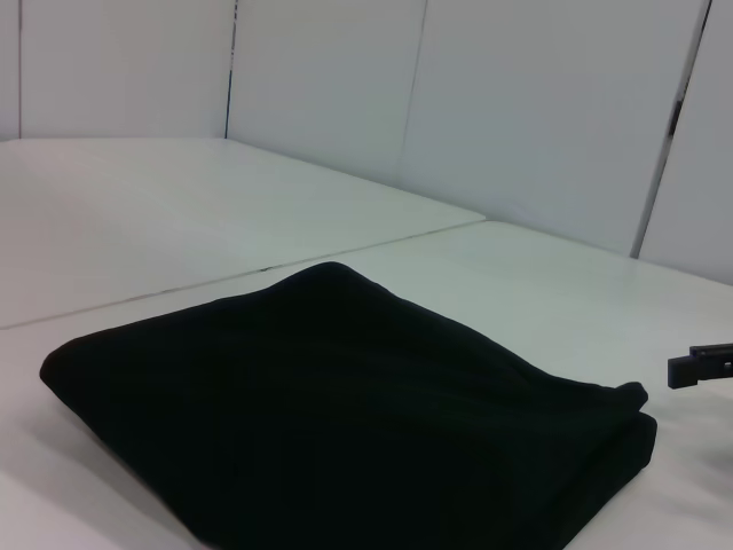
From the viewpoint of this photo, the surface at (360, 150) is 111.5 cm away.
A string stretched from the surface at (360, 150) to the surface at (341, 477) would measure 83.9 cm.
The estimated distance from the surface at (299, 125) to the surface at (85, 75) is 33.5 cm.
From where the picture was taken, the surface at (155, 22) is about 109.8 cm away.
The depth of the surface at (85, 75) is 104.1 cm.
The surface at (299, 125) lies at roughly 117.6 cm from the camera.
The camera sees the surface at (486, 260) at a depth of 78.4 cm.
